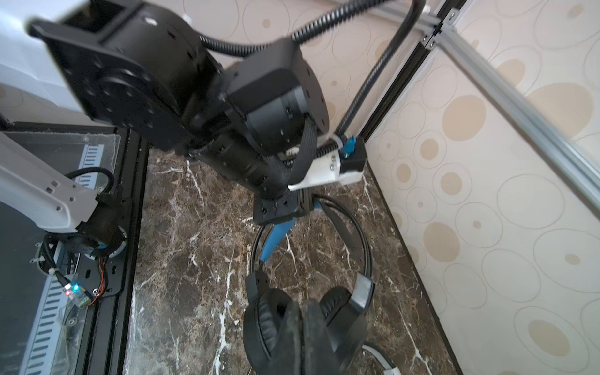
**Question:** I'd like the distance from the camera to pixel [505, 23].
**Answer:** 45.6 cm.

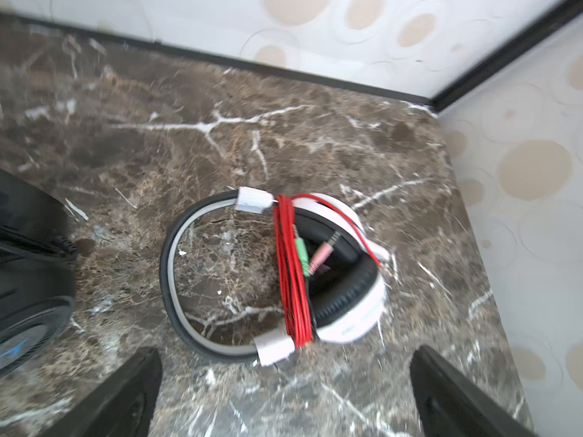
**Question:** I'd like the distance from the camera to pixel [315, 316].
**Answer:** 24.1 cm.

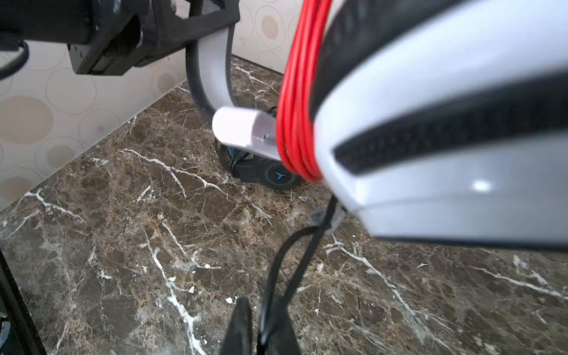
**Question:** I'd like the distance from the camera to pixel [378, 266].
**Answer:** 41.2 cm.

